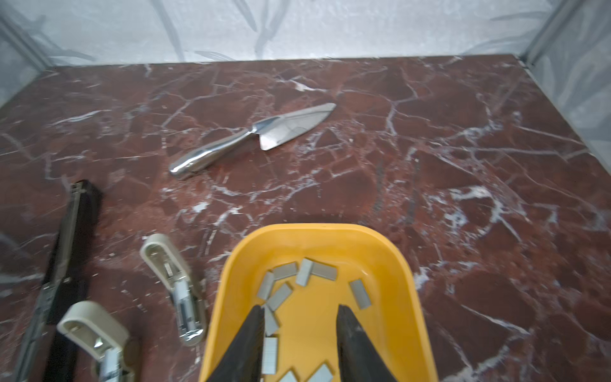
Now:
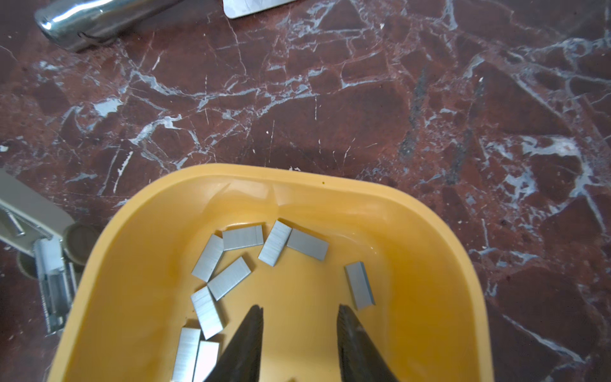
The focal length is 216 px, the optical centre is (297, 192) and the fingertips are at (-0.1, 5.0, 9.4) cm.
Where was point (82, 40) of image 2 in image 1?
[188, 174]
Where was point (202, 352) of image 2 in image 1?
[267, 345]
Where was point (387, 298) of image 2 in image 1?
[378, 300]
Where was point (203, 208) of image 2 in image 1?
[261, 255]
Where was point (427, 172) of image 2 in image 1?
[393, 219]
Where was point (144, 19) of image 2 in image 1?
[220, 158]
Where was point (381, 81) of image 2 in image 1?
[355, 170]
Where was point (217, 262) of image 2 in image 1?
[271, 288]
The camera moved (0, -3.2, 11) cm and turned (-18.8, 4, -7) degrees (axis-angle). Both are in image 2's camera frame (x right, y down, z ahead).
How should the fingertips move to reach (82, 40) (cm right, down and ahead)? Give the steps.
Match in image 1: (188, 174)
Lens distortion: small
Without the rotation = (188, 174) rotated by (18.8, -4, 7) degrees = (164, 79)
Parallax in x = 164 - 82 = 82 px
Pixels from centre = 164 - 297 = -133 px
Depth = (focal length · move right - pixels from centre · move ahead) / parallax = (216 · 0 - (-133) · 11) / 82 = (0 - (-1463)) / 82 = 1463 / 82 = 17.8 cm
Right of the camera ≈ -17.8 cm
Down from the camera ≈ -11.8 cm
From the fingertips = (right, down, depth) - fingertips = (-17.8, -11.8, 17.8) - (-0.1, 5.0, 9.4) = (-17.7, -16.8, 8.4) cm
If I closed now, would that point be between the fingertips? no
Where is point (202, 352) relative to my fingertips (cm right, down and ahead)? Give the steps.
Match in image 1: (267, 345)
Lens distortion: small
Without the rotation = (267, 345) rotated by (18.8, -4, 7) degrees = (245, 253)
Parallax in y = 253 - 352 = -99 px
Pixels from centre = 253 - 192 = 61 px
Depth = (focal length · move down - pixels from centre · move ahead) / parallax = (216 · (-3.2) - 61 · 11) / (-99) = (-691.2 - 671) / (-99) = -1362.2 / (-99) = 13.8 cm
Right of the camera ≈ -6.0 cm
Down from the camera ≈ 9.7 cm
From the fingertips = (right, down, depth) - fingertips = (-6.0, 9.7, 13.8) - (-0.1, 5.0, 9.4) = (-5.9, 4.7, 4.4) cm
If I closed now, would that point be between the fingertips? no
